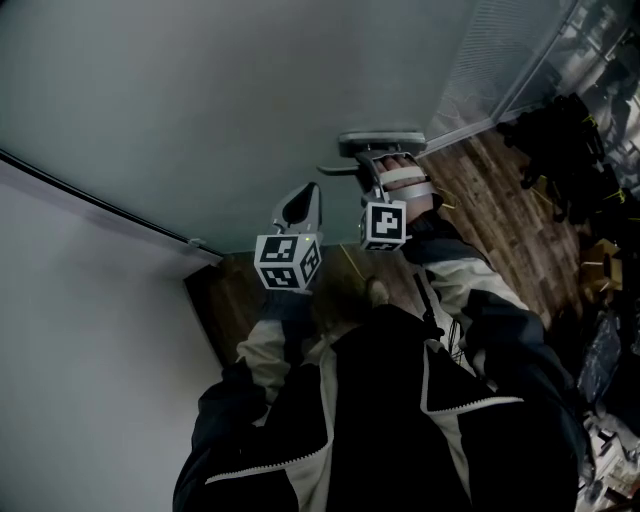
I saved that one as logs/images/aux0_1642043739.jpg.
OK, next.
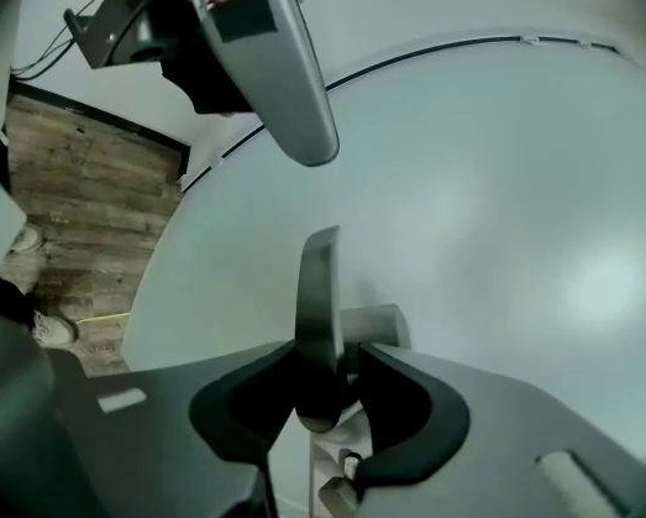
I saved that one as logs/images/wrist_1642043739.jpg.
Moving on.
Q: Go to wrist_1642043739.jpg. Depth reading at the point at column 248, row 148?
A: ~71.5 cm
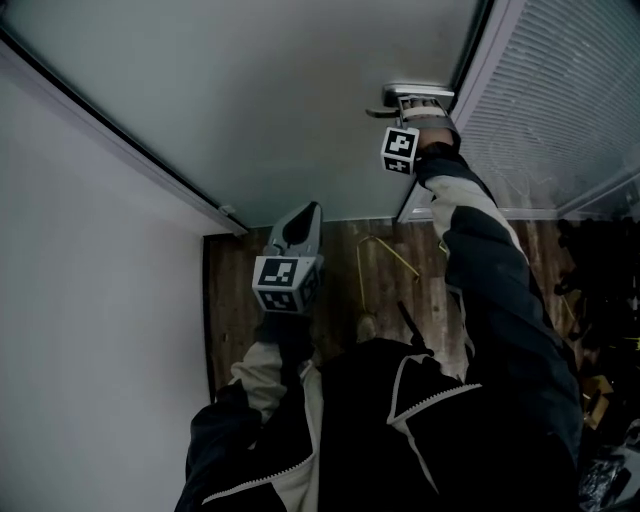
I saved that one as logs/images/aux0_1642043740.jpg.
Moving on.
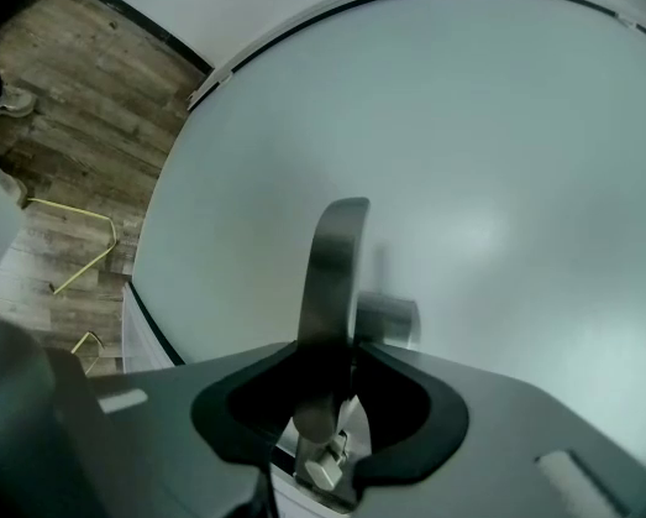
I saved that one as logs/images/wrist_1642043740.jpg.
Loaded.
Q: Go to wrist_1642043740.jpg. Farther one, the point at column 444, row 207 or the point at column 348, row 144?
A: the point at column 348, row 144
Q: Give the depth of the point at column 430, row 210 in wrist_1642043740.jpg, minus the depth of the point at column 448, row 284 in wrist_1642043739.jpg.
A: -21.8 cm
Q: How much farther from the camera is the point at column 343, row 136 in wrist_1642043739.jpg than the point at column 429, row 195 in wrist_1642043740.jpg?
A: 37.1 cm
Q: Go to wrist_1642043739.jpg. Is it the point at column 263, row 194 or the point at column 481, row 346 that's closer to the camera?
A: the point at column 481, row 346
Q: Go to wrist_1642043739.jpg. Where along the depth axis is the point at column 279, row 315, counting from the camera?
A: ~54.3 cm
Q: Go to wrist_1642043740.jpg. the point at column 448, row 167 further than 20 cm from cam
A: no
